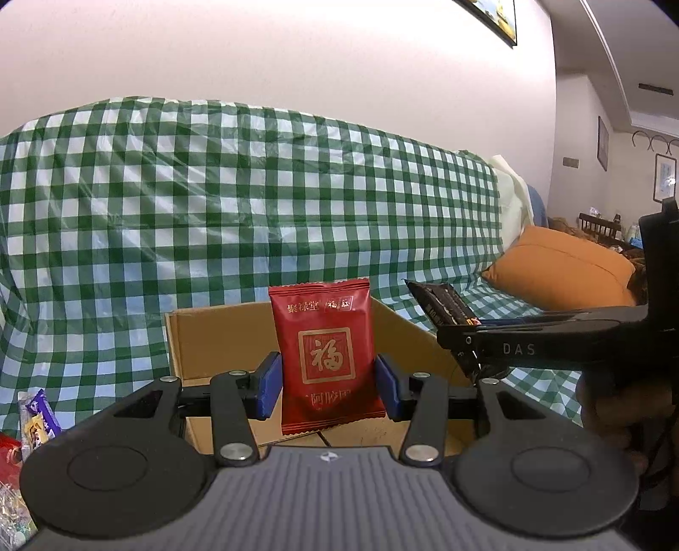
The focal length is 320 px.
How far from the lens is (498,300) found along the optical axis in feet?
2.717

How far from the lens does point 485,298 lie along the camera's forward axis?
2.721 ft

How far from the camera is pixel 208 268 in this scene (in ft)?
1.752

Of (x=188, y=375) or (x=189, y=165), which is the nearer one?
(x=188, y=375)

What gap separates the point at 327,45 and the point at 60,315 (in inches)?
34.75

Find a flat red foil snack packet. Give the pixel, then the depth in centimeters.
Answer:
(327,356), 14.4 centimeters

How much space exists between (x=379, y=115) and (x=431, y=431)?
939 millimetres

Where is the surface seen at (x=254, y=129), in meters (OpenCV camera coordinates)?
(-0.148, -0.303, 0.548)

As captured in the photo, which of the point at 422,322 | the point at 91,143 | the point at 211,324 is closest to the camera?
the point at 211,324

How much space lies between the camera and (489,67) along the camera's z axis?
100.0 cm

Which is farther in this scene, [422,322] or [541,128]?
[541,128]

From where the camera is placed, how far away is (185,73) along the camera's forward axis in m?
0.539

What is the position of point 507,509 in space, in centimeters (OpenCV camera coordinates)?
(3.2, 4.0, 3.9)

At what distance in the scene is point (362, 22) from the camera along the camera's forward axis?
69.0cm

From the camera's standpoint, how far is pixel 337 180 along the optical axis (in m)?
0.658

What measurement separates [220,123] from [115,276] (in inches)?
13.24

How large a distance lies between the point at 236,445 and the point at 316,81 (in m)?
0.857

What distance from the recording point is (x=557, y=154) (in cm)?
217.6
